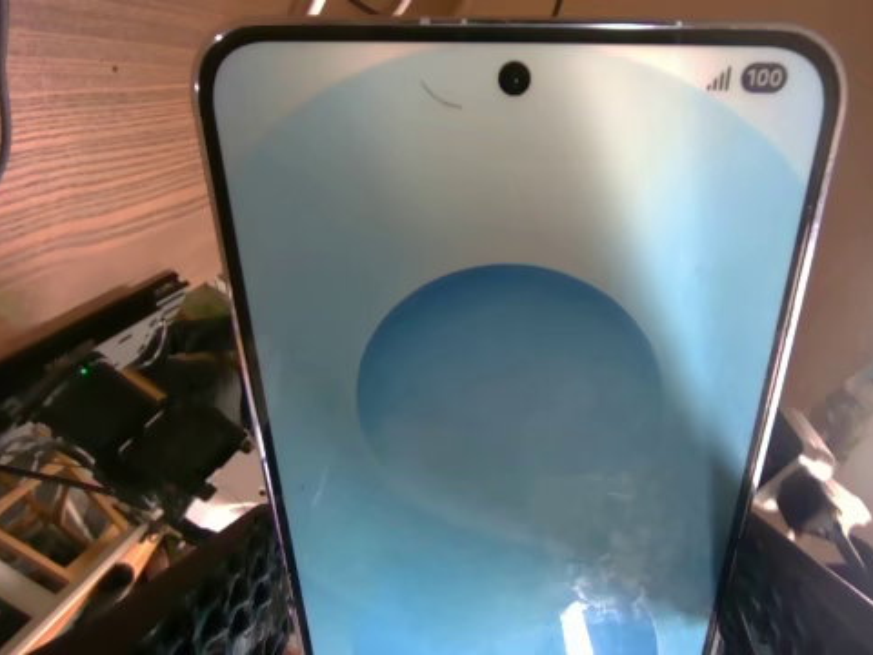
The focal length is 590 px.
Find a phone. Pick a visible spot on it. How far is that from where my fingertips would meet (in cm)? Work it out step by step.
Where the fingertips would meet: pixel (500, 538), depth ≈ 9.5 cm
Phone: pixel (515, 193), depth ≈ 6.8 cm
Ahead = object depth - fingertip depth = 6.8 - 9.5 = -2.7 cm
Right of the fingertips ≈ 0.2 cm
Down from the fingertips ≈ -4.9 cm
Total distance = sqrt(ahead^2 + right^2 + down^2) = sqrt((-2.7)^2 + 0.2^2 + (-4.9)^2) = 5.6 cm
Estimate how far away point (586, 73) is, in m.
0.06
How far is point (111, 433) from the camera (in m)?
0.45
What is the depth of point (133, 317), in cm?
51.4
